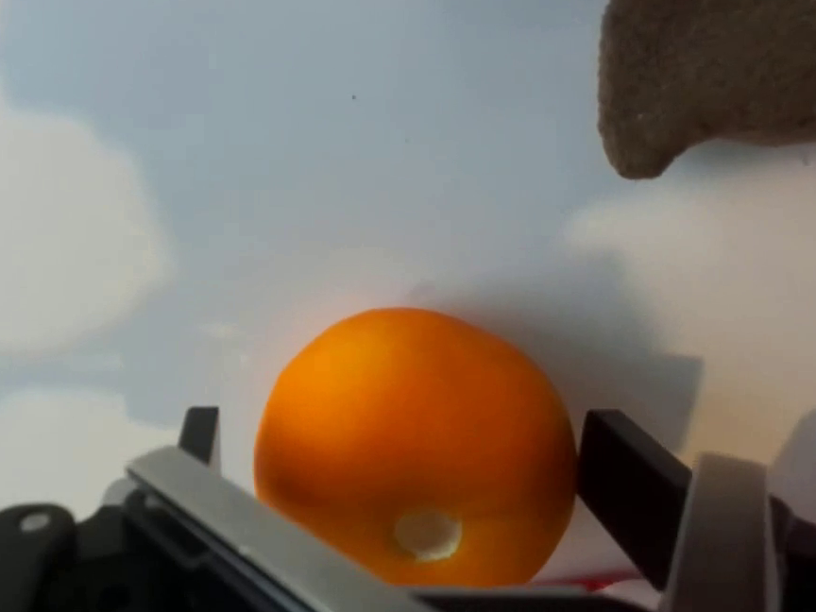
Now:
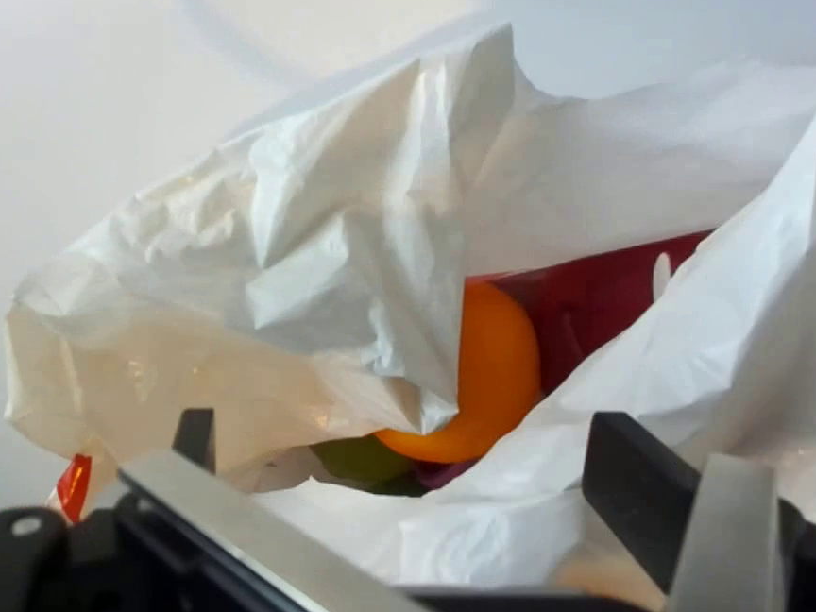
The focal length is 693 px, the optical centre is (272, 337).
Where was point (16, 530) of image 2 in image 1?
on the gripper
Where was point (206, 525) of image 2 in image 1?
on the gripper
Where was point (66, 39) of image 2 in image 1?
out of view
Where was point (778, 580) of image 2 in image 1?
on the gripper
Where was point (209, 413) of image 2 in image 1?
on the gripper
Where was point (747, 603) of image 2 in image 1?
on the gripper
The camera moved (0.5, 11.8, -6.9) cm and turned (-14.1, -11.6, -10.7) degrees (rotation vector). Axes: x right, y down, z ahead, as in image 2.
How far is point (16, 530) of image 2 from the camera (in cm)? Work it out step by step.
Match in image 1: it moves with the camera, so can't triangulate
Estimated depth ≈ 9.9 cm
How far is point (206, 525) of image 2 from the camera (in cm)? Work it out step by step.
Match in image 1: it moves with the camera, so can't triangulate
Estimated depth ≈ 9.7 cm
